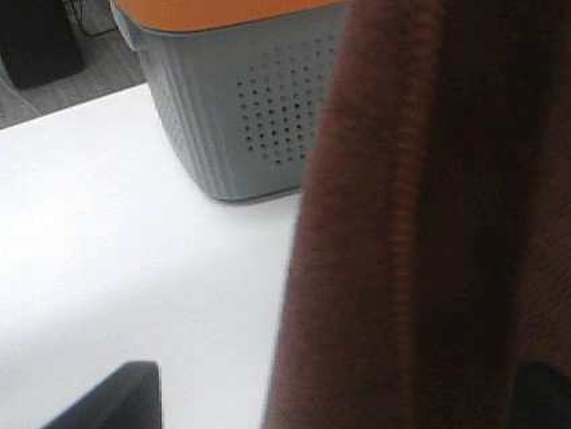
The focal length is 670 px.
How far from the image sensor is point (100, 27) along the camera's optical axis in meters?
1.985

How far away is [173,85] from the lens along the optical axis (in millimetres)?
397

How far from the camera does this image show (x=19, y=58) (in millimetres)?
1788

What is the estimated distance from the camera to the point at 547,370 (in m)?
0.109

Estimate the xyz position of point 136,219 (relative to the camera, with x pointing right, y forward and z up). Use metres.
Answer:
(-0.096, 0.448, -0.003)

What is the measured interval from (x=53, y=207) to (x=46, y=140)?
0.068m

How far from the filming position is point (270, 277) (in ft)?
1.320

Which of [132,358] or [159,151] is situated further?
[159,151]

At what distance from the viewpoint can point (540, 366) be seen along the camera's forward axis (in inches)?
4.36

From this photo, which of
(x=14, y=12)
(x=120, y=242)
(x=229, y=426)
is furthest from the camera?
(x=14, y=12)

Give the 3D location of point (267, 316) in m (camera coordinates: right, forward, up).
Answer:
(-0.010, 0.384, -0.058)

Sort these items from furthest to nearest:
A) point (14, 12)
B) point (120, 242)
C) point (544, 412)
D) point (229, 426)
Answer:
point (14, 12) → point (120, 242) → point (229, 426) → point (544, 412)

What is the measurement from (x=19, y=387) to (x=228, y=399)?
116 mm

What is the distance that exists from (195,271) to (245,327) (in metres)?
0.053

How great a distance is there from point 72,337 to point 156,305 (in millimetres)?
49

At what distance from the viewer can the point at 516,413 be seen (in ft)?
0.367

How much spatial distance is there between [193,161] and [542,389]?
353mm

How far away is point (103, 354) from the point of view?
383 millimetres

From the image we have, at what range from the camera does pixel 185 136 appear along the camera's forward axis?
42.5 cm

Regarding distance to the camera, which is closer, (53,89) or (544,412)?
(544,412)

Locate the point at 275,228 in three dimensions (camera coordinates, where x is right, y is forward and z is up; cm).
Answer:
(-0.6, 42.7, -0.9)

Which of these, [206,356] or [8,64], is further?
[8,64]

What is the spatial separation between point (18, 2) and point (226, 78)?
1514 millimetres
